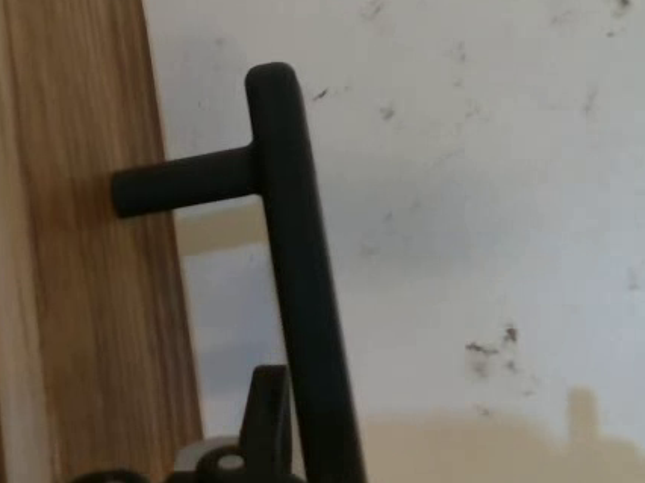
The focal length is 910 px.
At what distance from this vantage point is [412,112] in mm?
311

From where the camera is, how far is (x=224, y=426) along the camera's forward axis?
307mm

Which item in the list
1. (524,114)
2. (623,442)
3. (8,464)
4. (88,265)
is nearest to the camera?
(8,464)

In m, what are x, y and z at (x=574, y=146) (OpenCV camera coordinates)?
(0.082, -0.031, 0.299)

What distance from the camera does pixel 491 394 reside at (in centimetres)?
29.3

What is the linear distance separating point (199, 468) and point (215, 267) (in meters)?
0.187

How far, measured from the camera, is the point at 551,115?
0.990 feet

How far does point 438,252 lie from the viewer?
11.89 inches

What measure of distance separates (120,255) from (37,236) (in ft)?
0.161

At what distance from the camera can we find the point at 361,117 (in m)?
0.314

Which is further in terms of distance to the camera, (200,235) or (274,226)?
(200,235)

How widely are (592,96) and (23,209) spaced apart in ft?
0.615

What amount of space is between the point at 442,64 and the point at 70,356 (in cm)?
16.7

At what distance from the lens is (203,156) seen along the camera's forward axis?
0.828ft

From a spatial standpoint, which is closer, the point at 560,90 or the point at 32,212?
the point at 32,212

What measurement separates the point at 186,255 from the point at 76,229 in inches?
3.74

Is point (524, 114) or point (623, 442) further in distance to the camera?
point (524, 114)

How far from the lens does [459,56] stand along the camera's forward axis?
1.020 feet

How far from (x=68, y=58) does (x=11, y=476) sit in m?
0.110

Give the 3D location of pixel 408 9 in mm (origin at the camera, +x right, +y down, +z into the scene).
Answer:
(30, -80, 317)

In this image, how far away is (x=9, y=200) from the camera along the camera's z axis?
0.197 m

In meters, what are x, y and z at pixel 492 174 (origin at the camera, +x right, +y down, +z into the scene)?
(0.056, -0.022, 0.302)

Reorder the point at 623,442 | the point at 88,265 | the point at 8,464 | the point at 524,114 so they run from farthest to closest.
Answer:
1. the point at 524,114
2. the point at 623,442
3. the point at 88,265
4. the point at 8,464
